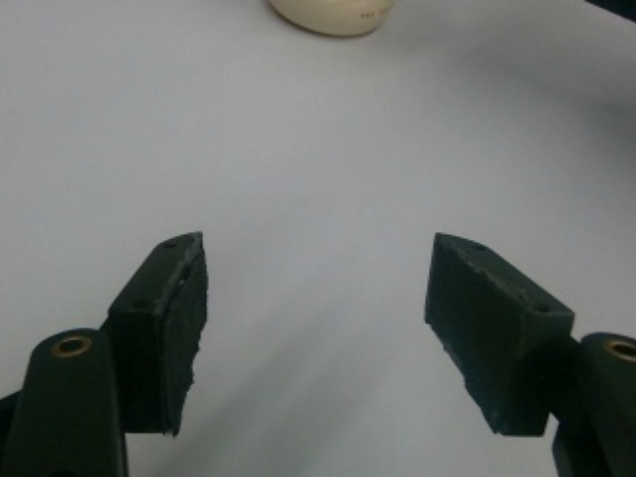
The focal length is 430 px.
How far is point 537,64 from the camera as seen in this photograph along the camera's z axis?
368mm

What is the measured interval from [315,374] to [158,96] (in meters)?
0.19

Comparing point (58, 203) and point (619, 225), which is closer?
point (58, 203)

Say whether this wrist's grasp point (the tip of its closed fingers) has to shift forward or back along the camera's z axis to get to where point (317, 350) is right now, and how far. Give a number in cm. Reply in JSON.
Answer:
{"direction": "forward", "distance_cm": 7.1}

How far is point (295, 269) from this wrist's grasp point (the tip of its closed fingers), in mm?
92

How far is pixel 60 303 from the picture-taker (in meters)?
0.17

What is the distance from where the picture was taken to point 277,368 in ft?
0.58

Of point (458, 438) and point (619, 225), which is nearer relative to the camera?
point (458, 438)

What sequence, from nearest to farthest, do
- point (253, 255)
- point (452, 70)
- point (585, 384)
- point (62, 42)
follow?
point (585, 384) < point (253, 255) < point (62, 42) < point (452, 70)

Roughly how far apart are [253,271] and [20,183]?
0.12 metres

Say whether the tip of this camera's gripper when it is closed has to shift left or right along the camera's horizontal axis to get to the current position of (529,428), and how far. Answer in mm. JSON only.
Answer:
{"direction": "right", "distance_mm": 37}

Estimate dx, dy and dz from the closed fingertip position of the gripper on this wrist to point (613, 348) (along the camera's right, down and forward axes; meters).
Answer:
(0.046, 0.010, -0.043)

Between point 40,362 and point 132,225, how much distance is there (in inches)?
5.79

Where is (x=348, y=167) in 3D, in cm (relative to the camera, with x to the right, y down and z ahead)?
(1.7, -4.1, 25.2)

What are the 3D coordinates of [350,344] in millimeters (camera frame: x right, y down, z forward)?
(14, 46, 190)

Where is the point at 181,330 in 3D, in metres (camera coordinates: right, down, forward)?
(-0.025, 0.017, 0.078)

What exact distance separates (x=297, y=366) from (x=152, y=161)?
13.0cm

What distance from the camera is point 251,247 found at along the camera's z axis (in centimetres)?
20.7

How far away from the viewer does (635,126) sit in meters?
0.34

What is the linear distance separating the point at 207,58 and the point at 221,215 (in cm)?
13.2

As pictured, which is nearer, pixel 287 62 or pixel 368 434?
pixel 368 434

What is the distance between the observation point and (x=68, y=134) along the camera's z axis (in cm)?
22.1

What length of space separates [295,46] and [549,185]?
195 mm

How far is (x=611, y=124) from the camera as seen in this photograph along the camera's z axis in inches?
13.30

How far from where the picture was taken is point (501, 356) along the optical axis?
0.255 ft

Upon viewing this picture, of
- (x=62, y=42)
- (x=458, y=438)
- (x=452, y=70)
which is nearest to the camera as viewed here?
(x=458, y=438)

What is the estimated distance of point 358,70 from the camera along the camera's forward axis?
1.018 ft
